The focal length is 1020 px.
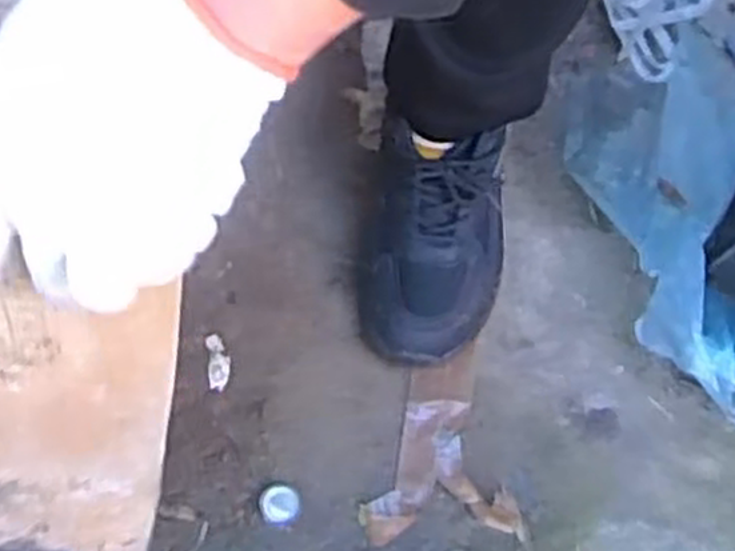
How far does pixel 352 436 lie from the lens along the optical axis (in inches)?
29.68

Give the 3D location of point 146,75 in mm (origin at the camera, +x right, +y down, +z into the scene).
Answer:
(-66, -60, 303)

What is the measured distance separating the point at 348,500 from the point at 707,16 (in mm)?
527

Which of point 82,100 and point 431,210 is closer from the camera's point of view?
point 82,100

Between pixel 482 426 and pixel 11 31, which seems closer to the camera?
pixel 11 31

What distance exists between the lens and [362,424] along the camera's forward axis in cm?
75.7

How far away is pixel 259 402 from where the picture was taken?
75.8 centimetres

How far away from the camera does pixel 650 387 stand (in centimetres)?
78.0

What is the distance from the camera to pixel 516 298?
2.636ft

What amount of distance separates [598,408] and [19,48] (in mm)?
571

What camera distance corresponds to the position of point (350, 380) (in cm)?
76.9

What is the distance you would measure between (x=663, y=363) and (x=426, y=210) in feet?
0.718

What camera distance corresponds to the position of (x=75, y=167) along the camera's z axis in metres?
0.311

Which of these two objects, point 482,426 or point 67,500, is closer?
point 67,500

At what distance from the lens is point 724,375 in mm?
758

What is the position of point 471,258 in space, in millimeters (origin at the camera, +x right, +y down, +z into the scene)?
(77, -13, 760)

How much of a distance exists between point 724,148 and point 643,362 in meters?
0.193

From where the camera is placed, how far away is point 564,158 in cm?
85.9

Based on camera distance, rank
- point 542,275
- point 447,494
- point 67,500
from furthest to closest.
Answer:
point 542,275 → point 447,494 → point 67,500

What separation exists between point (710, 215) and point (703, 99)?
0.122 m

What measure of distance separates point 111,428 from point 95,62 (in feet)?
0.775

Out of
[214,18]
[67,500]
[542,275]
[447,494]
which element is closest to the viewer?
[214,18]

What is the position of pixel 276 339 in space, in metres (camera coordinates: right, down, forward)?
(-0.070, 0.049, 0.775)
